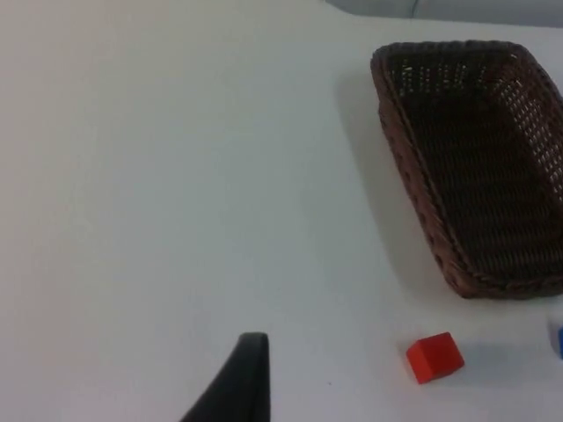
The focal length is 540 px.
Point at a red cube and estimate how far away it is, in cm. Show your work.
Pixel: (435, 357)
Edges: (411, 367), (457, 346)
Apparent span = sqrt((457 - 411)**2 + (367 - 346)**2) = 51 px
Real span ~ 4.0 cm
Depth = focal length * real span / apparent span = 540 * 4.0 / 51 = 42.4 cm
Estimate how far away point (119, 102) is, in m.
0.560
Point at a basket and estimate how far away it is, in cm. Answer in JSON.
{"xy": [409, 166], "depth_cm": 51.9}
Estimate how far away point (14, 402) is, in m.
0.389
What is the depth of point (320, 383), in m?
0.426
